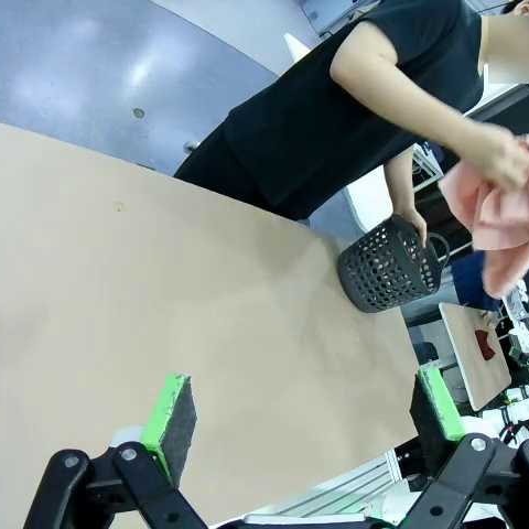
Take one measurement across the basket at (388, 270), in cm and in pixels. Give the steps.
Actual span ≈ 20.3 cm
Edges: (371, 230), (416, 297)
Apparent span = sqrt((416 - 371)^2 + (297 - 230)^2) = 81 px
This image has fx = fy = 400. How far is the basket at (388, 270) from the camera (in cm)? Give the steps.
Depth = focal length * actual span / apparent span = 400 * 20.3 / 81 = 100.2 cm
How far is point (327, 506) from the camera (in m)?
0.825
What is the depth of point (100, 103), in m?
1.788
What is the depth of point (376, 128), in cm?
77.4
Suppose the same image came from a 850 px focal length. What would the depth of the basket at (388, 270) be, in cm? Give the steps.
Depth = focal length * actual span / apparent span = 850 * 20.3 / 81 = 213.0 cm
